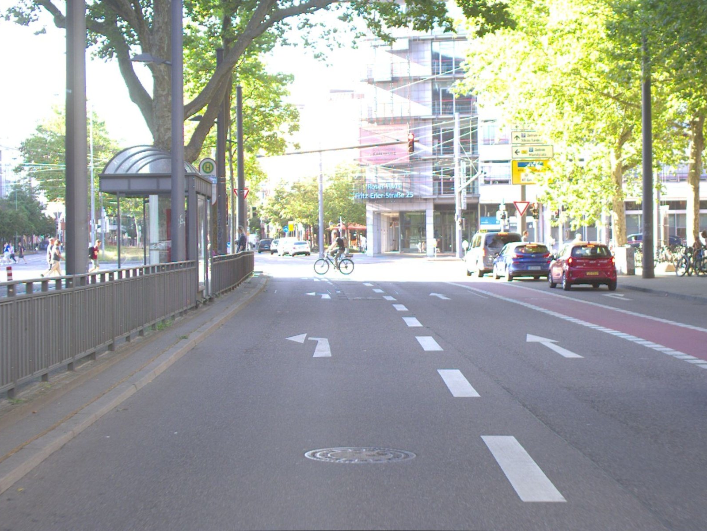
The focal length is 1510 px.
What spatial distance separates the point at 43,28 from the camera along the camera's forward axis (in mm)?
39231

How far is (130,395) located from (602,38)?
43169mm

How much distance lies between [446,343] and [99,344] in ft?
23.9

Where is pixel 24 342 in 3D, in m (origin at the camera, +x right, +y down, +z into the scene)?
(-2.67, 0.62, 12.31)

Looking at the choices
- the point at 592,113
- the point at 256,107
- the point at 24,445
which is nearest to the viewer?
the point at 24,445

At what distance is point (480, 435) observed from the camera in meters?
12.0

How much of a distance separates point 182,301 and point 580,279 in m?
23.7

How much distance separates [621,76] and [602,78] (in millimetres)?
9100

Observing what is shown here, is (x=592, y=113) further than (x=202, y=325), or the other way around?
(x=592, y=113)

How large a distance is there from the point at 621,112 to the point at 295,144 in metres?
15.1

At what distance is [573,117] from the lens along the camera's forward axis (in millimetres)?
61104

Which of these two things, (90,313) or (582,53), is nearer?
(90,313)

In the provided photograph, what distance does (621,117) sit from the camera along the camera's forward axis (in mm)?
63659

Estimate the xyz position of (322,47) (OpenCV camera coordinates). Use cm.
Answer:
(-99, -687, 4808)

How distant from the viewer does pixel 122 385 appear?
49.0ft

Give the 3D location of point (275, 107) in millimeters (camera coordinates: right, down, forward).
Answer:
(-2980, -5980, 57860)

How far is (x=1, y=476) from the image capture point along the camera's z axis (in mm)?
9071

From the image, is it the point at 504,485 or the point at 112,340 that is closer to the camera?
the point at 504,485

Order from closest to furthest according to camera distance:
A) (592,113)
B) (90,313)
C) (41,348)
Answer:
(41,348) < (90,313) < (592,113)

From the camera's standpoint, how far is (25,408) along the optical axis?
39.5 ft

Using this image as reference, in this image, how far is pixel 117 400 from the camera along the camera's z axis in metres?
13.7

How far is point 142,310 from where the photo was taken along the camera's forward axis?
1962 cm

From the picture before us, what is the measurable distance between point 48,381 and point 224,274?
63.5ft
